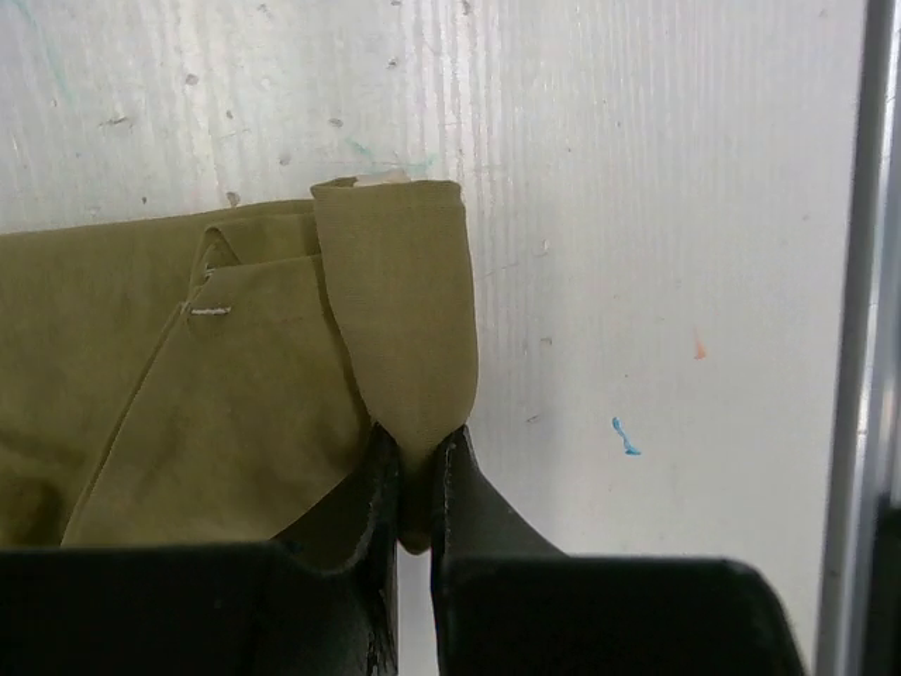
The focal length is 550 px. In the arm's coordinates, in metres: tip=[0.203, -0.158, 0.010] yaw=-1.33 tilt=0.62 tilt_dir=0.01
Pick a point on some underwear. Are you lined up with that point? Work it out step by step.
Underwear: pixel (211, 382)
Spot straight below the gripper: (426, 424)
Offset right in the image ≈ -0.052 m
Offset up in the image ≈ 0.019 m
Image right, in the arm's axes = (cos(yaw), sin(yaw)) = (cos(-1.33), sin(-1.33)) = (0.238, -0.971)
Image up, in the arm's axes = (-sin(yaw), cos(yaw)) = (0.971, 0.238)
Move = offset right * image right + offset up * image up = -0.052 * (0.238, -0.971) + 0.019 * (0.971, 0.238) = (0.006, 0.055) m
New position = tip + move = (0.203, -0.158) + (0.006, 0.055) = (0.209, -0.103) m
Distance to move = sqrt(0.006^2 + 0.055^2) = 0.055 m
Lined up (within 0.02 m)? 0.055 >= 0.02, so no
